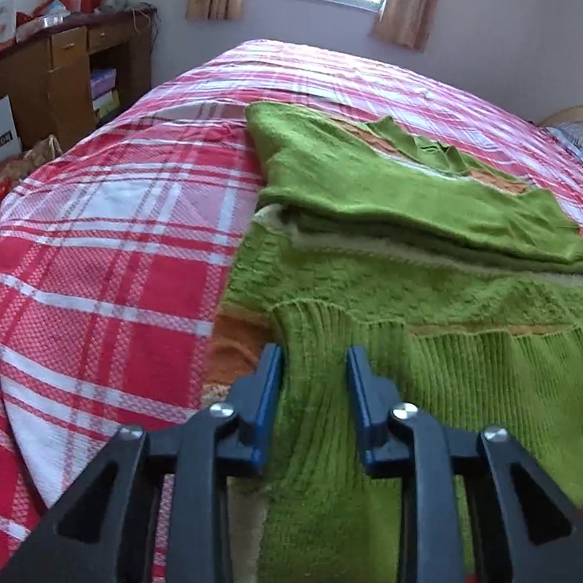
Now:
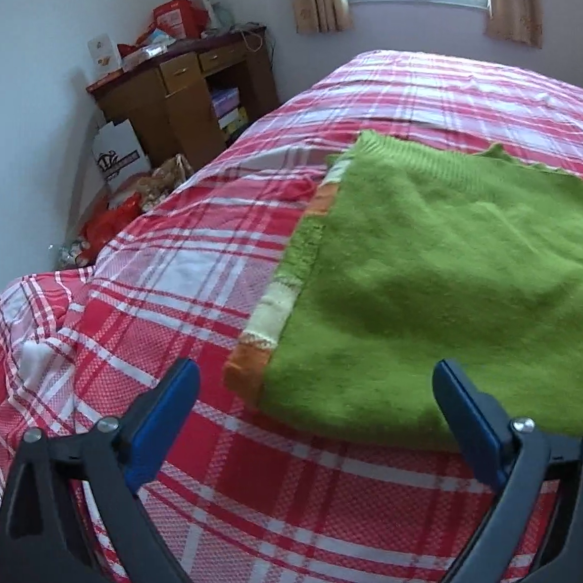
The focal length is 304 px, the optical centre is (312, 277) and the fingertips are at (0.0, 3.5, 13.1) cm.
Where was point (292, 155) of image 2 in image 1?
[207, 107]
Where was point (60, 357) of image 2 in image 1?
out of view
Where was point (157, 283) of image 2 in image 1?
[83, 212]
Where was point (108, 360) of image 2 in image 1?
[33, 296]
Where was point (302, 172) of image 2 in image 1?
[219, 122]
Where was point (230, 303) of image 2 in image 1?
[174, 218]
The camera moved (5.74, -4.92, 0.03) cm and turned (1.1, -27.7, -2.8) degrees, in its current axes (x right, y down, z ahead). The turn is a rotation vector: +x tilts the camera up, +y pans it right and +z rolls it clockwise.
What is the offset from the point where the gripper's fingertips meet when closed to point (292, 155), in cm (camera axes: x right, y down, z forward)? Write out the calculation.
Same point in image 1: (207, 107)
Lens distortion: too large to triangulate
Depth by eye ≈ 29.1 cm
Right of the camera ≈ -2.1 cm
Down from the camera ≈ -12.5 cm
Offset = (right, down, depth) − fingertips = (-2.1, -12.5, 29.1) − (0.0, 3.5, 13.1) = (-2.1, -16.0, 16.0) cm
Is that point where the fingertips would close? no
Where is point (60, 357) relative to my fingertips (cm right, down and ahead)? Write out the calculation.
Same point in image 1: out of view, so can't triangulate
Depth by eye ≈ 16.6 cm
Right of the camera ≈ -19.3 cm
Down from the camera ≈ 6.1 cm
Offset = (right, down, depth) − fingertips = (-19.3, 6.1, 16.6) − (0.0, 3.5, 13.1) = (-19.3, 2.6, 3.5) cm
Is that point where the fingertips would close? no
